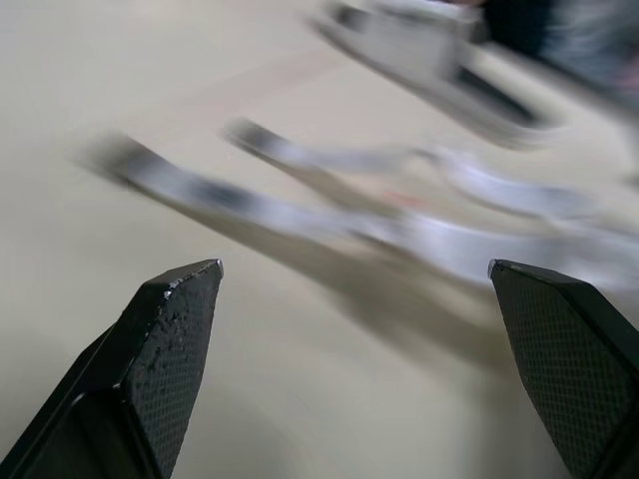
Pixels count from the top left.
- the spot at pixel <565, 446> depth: 3 in
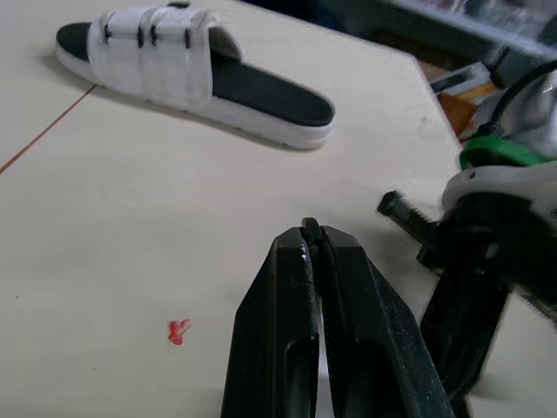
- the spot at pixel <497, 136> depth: 7 in
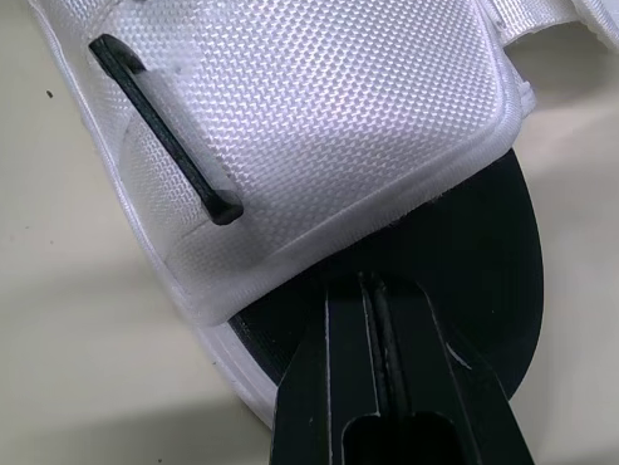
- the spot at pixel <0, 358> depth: 4 in
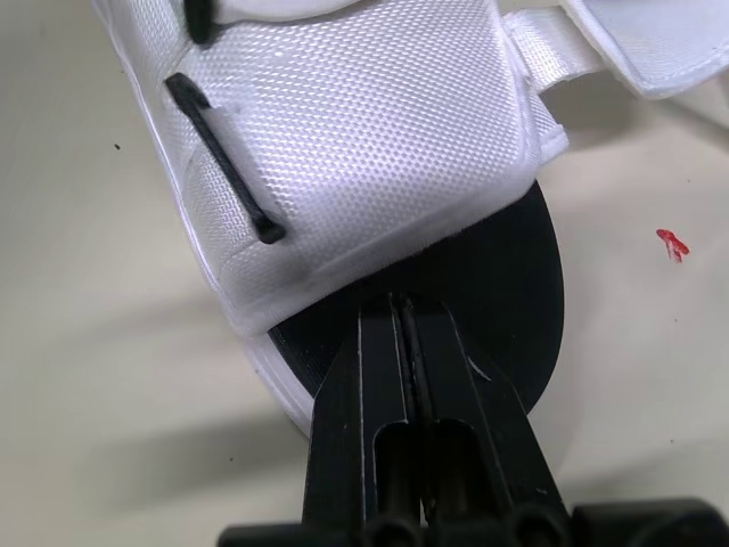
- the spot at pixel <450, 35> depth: 4 in
